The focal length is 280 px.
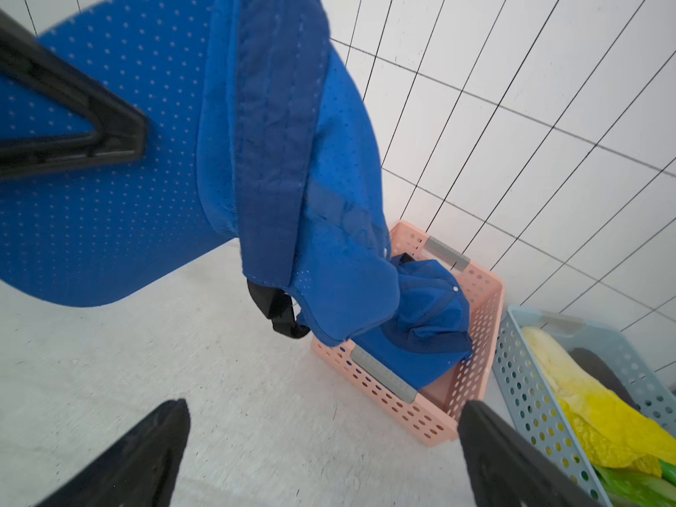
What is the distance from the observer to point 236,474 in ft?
0.945

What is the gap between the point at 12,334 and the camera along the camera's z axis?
0.317 m

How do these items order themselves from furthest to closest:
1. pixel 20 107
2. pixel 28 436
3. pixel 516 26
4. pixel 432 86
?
pixel 432 86 → pixel 516 26 → pixel 28 436 → pixel 20 107

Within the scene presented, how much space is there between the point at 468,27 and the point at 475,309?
42.2cm

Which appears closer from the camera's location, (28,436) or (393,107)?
(28,436)

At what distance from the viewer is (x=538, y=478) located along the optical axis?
0.214 feet

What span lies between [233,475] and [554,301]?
56.6 centimetres

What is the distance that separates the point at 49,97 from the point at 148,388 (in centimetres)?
33.8

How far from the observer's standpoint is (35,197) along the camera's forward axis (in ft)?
0.273

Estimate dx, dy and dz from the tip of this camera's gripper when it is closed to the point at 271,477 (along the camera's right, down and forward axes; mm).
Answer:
(-66, 169, 200)

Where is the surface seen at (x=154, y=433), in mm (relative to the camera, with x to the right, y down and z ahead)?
(-50, 46, 74)

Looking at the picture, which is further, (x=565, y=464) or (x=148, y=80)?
(x=565, y=464)

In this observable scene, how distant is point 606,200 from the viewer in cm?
43.3

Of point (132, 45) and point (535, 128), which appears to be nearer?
point (132, 45)

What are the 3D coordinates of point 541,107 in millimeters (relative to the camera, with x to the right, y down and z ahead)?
(288, -195, 421)

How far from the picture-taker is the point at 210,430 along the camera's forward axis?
0.308 meters

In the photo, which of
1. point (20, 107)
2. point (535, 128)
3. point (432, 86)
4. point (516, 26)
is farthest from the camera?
point (432, 86)

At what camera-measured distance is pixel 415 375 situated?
39.3cm

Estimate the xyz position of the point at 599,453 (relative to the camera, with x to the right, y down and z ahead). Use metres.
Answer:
(0.289, 0.206, 0.330)

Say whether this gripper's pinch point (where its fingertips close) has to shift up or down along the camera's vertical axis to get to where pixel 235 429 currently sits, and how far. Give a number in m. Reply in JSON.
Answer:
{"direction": "down", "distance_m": 0.136}

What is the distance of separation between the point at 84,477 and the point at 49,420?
0.343 meters

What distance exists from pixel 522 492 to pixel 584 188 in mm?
508

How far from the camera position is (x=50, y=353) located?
0.314m

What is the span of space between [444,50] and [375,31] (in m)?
0.119

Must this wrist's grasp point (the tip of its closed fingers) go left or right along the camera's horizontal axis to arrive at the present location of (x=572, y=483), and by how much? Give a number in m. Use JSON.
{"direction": "right", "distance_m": 0.055}

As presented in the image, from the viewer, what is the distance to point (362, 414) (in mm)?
365

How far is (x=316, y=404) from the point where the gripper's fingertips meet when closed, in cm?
29.3
